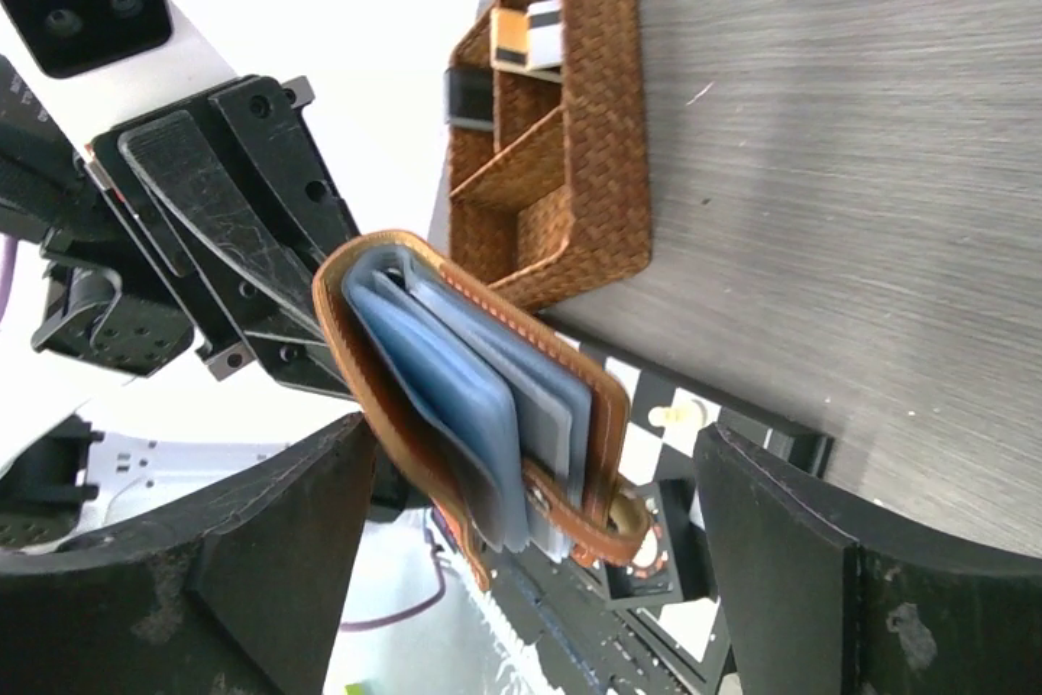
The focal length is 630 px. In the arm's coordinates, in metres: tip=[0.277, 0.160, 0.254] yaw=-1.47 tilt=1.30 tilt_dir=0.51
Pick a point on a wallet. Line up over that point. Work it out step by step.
Wallet: at (495, 409)
Where the gripper would land: (534, 420)
Offset right in the picture ≈ 0.008 m, after correcting for the viewing angle (in raw pixels, the point is left of the landing spot)
Offset up in the picture ≈ 0.001 m
Picture right, in the arm's axes = (cos(yaw), sin(yaw)) = (cos(-1.47), sin(-1.47)) = (0.101, -0.995)
Picture up, in the arm's axes = (-sin(yaw), cos(yaw)) = (0.995, 0.101)
Move = offset right × picture right + offset up × picture up = 0.008 × (0.101, -0.995) + 0.001 × (0.995, 0.101) = (0.002, -0.008) m
Target = tip + move = (0.277, 0.160) + (0.002, -0.008) = (0.279, 0.152) m
Length of the move = √(0.002² + (-0.008)²) = 0.008 m
Already lined up (within 0.02 m)? 0.008 < 0.02, so yes
